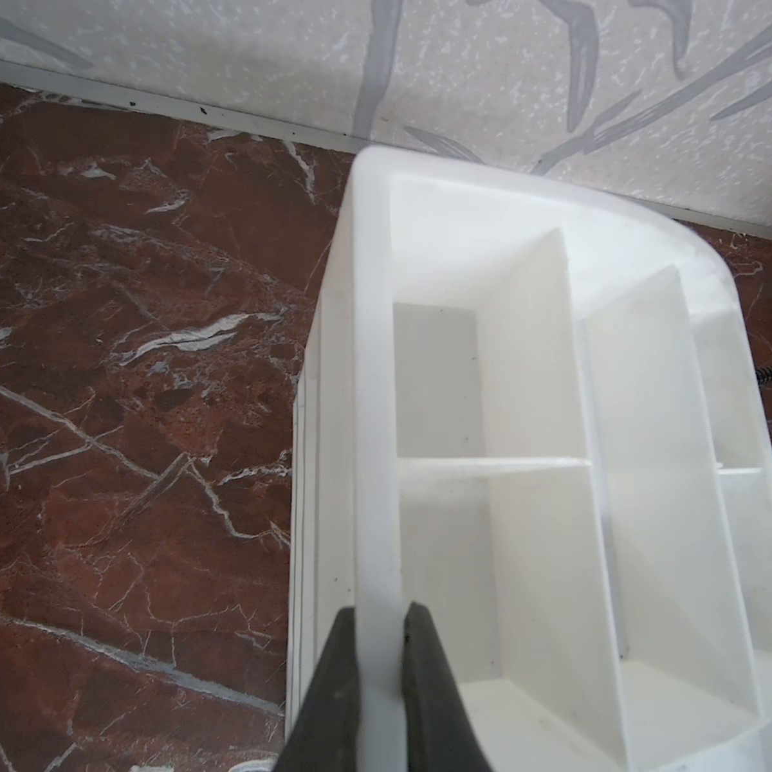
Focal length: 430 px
(1) Is the white drawer organizer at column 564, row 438 rightward of where the gripper currently is? Answer yes or no.
Solution: Yes.
(2) Point the gripper at the white drawer organizer: going by the camera picture, up or down? Answer in a sentence.
Solution: From the wrist cam's viewpoint, getting the tool on the white drawer organizer means going up.
(3) Looking at this photo, what's the depth of the white drawer organizer? Round it. Answer in a sentence.
Solution: Measured from the camera, the white drawer organizer is 5 in away.
